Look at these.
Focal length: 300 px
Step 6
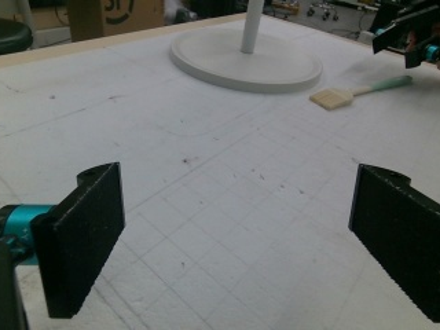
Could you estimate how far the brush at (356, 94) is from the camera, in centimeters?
37.5 centimeters
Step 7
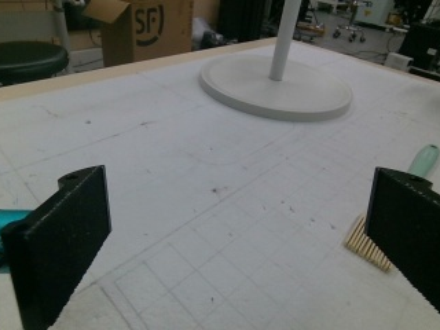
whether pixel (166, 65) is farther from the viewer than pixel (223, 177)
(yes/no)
yes
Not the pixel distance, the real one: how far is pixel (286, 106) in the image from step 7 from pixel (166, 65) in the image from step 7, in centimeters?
20.6 centimeters
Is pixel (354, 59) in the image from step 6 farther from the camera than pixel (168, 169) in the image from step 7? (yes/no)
yes
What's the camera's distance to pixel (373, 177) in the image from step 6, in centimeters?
9.4 centimeters
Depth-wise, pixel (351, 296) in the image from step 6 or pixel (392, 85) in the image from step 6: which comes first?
pixel (351, 296) in the image from step 6
